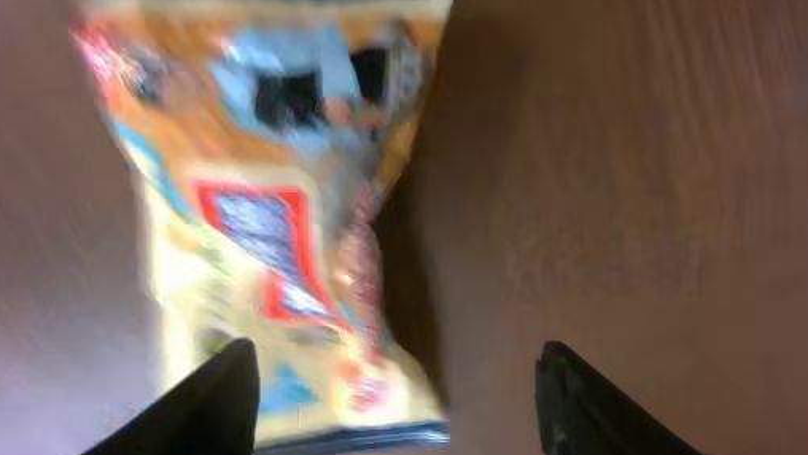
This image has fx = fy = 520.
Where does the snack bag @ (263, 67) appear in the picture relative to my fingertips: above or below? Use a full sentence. In the picture, the snack bag @ (263, 67) is above the fingertips.
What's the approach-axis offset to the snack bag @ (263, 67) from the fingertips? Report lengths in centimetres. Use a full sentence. The approach depth from the fingertips to the snack bag is about 9.0 cm.
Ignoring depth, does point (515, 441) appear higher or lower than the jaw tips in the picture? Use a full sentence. Point (515, 441) is lower in the picture.
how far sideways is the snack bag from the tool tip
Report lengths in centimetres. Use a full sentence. I need to move sideways to line up with the snack bag, and the move is 4.2 cm to the left.
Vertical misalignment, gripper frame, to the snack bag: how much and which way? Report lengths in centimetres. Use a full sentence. The up/down move of the end effector in its own frame that lines it up with the snack bag is 3.5 cm up.
